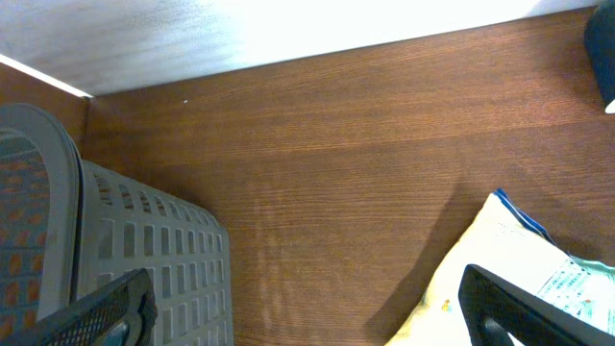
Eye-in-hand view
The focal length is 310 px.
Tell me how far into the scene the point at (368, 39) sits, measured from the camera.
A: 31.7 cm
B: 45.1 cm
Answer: B
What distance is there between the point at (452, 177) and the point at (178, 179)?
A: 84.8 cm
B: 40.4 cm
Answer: B
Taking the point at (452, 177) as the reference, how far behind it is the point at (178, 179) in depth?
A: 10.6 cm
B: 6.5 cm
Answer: A
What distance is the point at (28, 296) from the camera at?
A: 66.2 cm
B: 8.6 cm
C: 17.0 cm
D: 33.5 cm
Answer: D
